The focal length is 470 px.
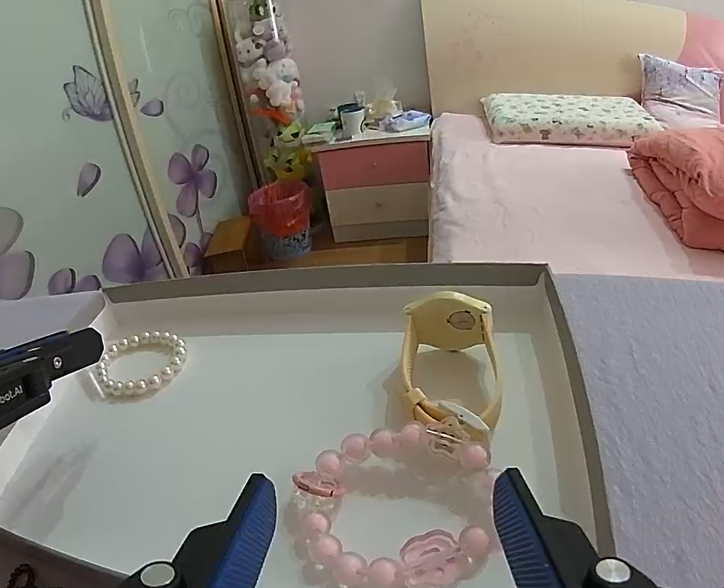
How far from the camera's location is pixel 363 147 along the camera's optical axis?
5.953ft

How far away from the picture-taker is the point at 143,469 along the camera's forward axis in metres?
0.220

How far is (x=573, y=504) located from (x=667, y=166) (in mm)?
1239

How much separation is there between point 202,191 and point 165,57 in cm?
57.1

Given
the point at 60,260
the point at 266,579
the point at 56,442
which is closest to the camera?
the point at 266,579

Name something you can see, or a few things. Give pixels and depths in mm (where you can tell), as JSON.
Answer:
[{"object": "yellow plastic wristwatch", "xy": [447, 323], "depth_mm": 244}, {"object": "pink bead bracelet", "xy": [386, 567]}]

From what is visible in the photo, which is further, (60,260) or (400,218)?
(400,218)

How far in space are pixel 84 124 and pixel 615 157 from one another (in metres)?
1.652

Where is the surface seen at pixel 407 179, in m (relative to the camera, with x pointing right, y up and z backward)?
(0.178, 0.465, -1.855)

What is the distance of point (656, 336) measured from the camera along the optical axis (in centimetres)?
24.9

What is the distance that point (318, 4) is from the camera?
1814 mm

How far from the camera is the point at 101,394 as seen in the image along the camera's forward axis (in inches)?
10.97

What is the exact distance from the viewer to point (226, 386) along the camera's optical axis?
0.875 ft

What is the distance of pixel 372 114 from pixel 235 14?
2.550 ft

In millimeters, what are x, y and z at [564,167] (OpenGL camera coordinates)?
(610, 405, -1319)

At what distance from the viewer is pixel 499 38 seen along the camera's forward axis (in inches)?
68.03

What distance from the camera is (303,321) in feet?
0.998

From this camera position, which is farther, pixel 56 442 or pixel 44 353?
pixel 56 442
